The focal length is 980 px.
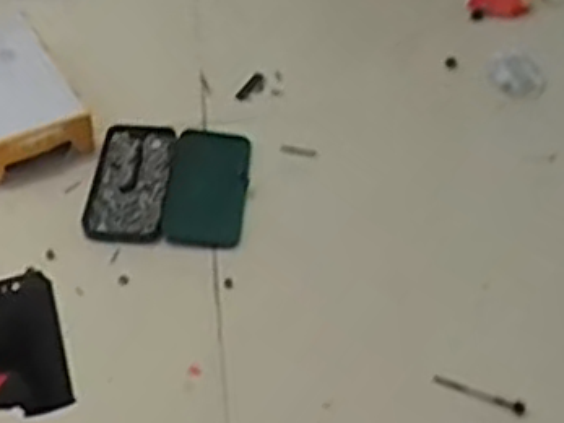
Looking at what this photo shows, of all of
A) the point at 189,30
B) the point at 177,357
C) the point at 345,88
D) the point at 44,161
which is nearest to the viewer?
the point at 177,357

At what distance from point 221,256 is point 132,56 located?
0.589 meters

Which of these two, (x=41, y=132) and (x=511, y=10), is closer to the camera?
(x=41, y=132)

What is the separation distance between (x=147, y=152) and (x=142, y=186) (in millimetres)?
70

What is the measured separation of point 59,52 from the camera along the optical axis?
1909mm

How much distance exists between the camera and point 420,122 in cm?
172.3

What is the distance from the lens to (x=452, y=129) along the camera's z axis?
1746 mm

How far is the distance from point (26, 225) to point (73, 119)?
0.611 feet

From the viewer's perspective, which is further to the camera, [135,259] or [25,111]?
[25,111]

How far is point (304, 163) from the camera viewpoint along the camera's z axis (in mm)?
1616

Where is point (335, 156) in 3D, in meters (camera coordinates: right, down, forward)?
(0.087, -0.090, 1.624)

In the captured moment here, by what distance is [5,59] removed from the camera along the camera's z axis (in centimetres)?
161.0

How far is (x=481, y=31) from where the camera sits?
70.47 inches

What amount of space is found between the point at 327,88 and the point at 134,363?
2.006ft

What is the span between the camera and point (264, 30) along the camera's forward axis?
1787mm

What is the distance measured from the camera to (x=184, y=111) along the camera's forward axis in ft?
6.094

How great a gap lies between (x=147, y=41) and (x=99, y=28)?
0.098m

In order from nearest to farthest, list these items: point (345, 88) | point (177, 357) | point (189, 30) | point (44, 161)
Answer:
point (177, 357) → point (44, 161) → point (345, 88) → point (189, 30)

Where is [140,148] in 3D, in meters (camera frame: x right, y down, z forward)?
(-0.231, -0.103, 1.586)

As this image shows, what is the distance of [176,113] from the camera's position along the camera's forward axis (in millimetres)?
1881

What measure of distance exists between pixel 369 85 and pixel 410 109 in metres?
0.081

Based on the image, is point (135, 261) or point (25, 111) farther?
point (25, 111)

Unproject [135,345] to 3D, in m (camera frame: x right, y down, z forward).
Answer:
(-0.204, 0.188, 1.358)
